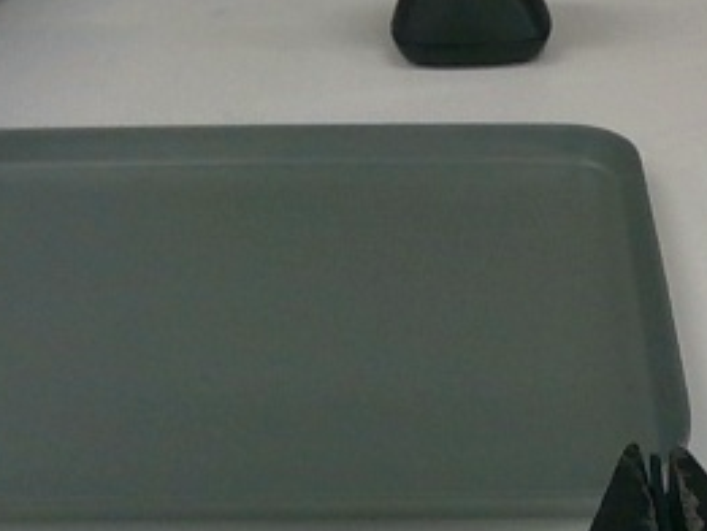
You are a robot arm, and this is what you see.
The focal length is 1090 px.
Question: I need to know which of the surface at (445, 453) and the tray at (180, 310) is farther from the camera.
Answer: tray at (180, 310)

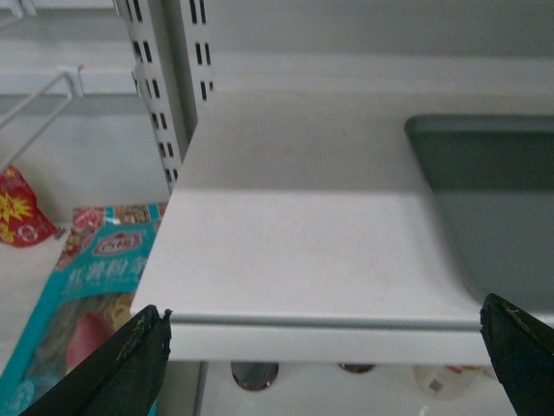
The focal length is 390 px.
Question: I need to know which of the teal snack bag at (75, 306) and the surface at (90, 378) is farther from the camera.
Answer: teal snack bag at (75, 306)

